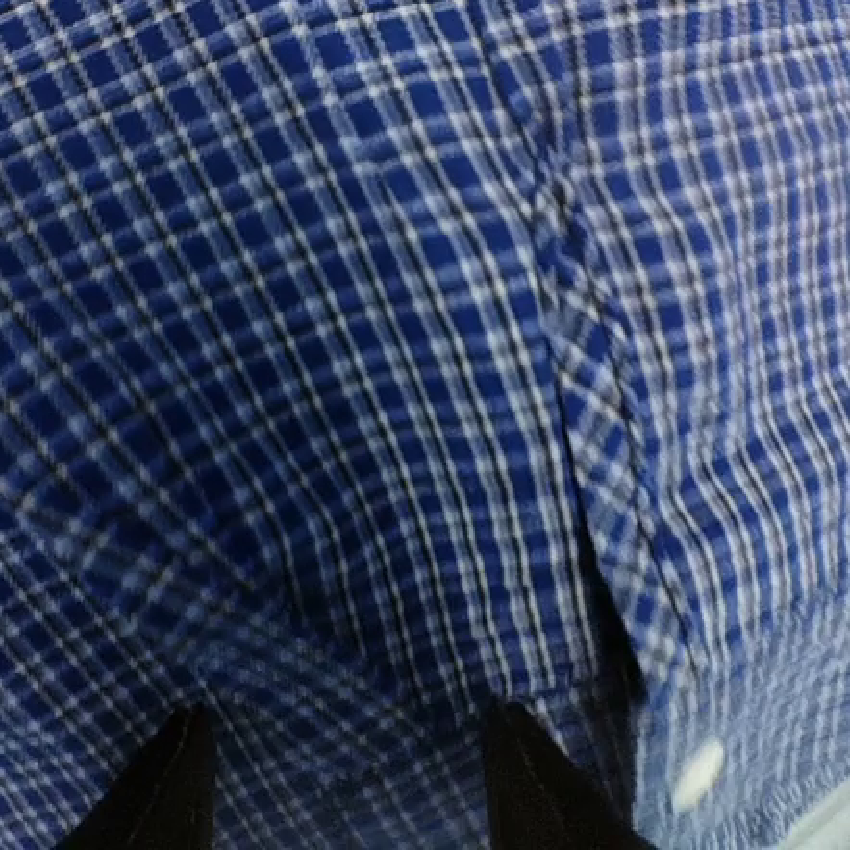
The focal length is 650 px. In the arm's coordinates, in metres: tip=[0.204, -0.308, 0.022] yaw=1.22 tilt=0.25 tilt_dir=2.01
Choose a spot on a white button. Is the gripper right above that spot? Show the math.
White button: at (699, 774)
Going straight down, the gripper lands at: (334, 684)
Gap right in the picture ≈ 0.093 m
Gap up in the picture ≈ -0.052 m
Picture right, in the arm's axes = (cos(yaw), sin(yaw)) = (cos(1.22), sin(1.22)) = (0.344, 0.939)
Picture up, in the arm's axes = (-sin(yaw), cos(yaw)) = (-0.939, 0.344)
Move = gap right · picture right + gap up · picture up = 0.093 · (0.344, 0.939) + (-0.052) · (-0.939, 0.344) = (0.081, 0.069) m
Goal = tip + move = (0.204, -0.308) + (0.081, 0.069) = (0.285, -0.239) m
Distance to move = √(0.081² + 0.069²) = 0.106 m
Lined up (within 0.02 m)? 0.106 ≥ 0.02, so no
